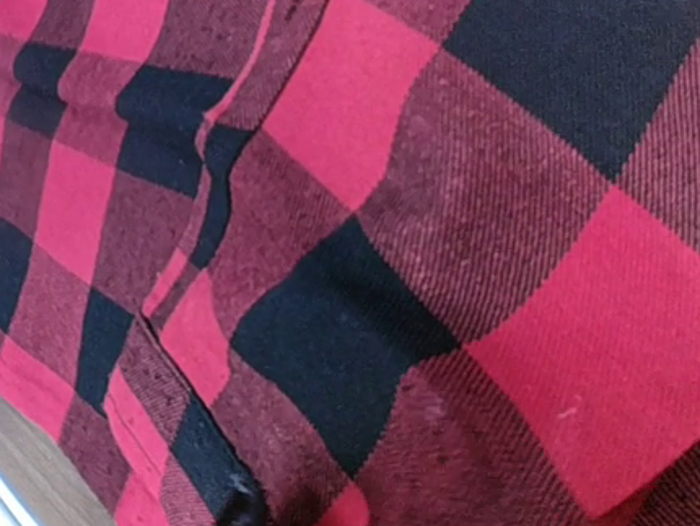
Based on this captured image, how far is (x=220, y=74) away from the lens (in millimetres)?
134

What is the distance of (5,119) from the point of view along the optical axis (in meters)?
0.192

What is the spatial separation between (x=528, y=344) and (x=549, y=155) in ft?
0.105

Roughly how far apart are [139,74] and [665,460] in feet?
0.529

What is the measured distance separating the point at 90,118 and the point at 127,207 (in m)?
0.038

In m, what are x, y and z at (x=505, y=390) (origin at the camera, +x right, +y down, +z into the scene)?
(0.026, 0.022, 0.090)

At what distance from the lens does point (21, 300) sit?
7.19 inches

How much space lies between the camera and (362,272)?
0.352 ft

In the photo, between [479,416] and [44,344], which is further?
[44,344]

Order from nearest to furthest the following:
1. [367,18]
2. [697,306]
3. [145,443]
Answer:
[697,306] → [367,18] → [145,443]

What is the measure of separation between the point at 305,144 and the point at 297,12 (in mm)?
34

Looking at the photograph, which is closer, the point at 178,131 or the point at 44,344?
the point at 178,131

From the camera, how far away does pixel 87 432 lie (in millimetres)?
163

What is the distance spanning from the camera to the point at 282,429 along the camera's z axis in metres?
0.109

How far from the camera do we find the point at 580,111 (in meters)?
0.087

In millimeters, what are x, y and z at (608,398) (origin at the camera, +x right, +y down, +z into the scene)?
(41, 22, 80)

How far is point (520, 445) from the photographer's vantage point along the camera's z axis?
0.283 feet

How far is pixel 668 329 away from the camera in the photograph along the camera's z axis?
0.250 feet

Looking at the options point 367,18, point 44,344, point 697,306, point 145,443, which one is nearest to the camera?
point 697,306

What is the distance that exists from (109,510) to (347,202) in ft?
0.403

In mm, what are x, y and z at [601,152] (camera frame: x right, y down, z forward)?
(42, -18, 85)

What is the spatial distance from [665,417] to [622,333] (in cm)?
1.5

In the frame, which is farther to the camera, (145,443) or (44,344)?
(44,344)
